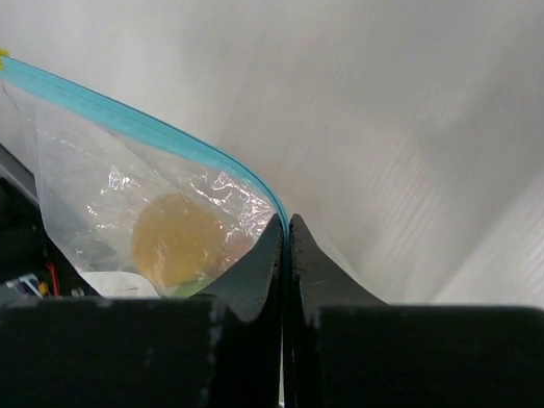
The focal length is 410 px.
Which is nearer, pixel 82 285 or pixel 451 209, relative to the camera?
pixel 451 209

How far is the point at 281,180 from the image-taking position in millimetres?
310

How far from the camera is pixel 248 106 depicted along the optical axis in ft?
1.01

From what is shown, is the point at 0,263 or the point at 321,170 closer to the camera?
the point at 321,170

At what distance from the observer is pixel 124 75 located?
0.36m

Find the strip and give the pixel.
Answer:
(137, 123)

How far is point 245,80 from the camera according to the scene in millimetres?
303

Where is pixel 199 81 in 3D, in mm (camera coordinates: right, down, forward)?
(-58, -98, 325)

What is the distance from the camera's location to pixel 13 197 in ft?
1.61

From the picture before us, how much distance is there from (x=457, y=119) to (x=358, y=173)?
0.07 meters

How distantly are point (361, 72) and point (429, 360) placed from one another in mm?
247

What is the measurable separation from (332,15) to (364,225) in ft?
0.47

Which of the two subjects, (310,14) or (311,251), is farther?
(310,14)

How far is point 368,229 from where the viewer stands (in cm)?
28.4

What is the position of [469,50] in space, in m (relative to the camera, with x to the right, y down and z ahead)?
(0.113, -0.088, 0.225)

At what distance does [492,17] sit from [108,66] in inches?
12.30

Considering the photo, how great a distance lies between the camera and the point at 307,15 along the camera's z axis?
267 mm

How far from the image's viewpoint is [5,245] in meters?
0.45
